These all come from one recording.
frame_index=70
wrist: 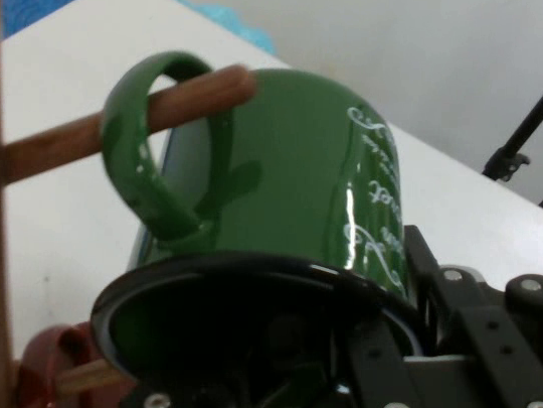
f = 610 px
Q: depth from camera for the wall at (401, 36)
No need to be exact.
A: 101 cm from the camera.
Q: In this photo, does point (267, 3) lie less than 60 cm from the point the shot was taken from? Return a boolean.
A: false
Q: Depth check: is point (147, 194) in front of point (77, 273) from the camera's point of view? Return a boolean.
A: true
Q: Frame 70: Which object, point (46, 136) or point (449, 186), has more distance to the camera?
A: Point (449, 186) is farther.
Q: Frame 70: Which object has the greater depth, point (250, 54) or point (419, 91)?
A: Point (419, 91) is further away.
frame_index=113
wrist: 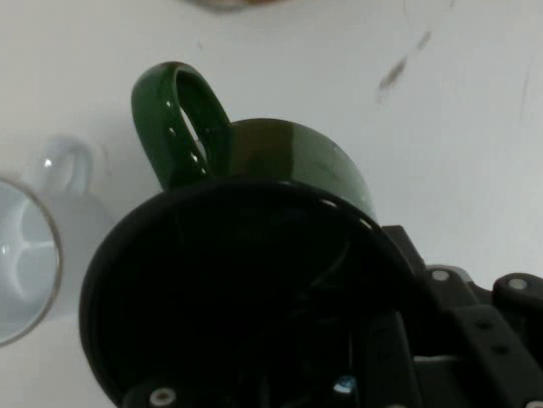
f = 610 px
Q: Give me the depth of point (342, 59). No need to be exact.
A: Depth: 35 cm.
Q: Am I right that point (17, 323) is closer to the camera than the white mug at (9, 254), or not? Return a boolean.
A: true
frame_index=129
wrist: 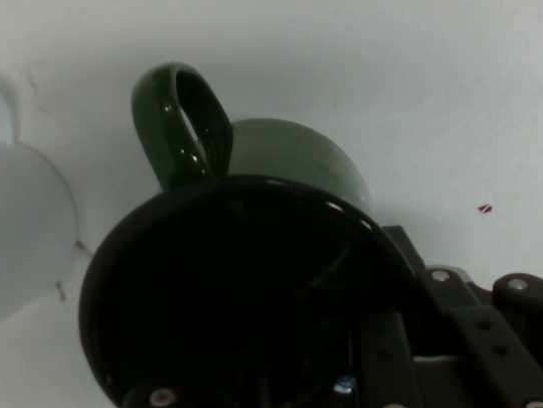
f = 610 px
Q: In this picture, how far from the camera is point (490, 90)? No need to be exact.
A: Its depth is about 24 cm.
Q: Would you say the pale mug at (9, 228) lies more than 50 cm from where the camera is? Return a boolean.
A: false
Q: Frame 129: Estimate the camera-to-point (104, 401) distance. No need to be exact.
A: About 29 cm.
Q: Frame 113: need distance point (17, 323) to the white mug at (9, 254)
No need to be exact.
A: It's about 7 cm.
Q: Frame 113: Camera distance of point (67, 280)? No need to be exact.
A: Approximately 36 cm.
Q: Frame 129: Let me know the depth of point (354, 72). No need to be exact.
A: Maybe 25 cm.
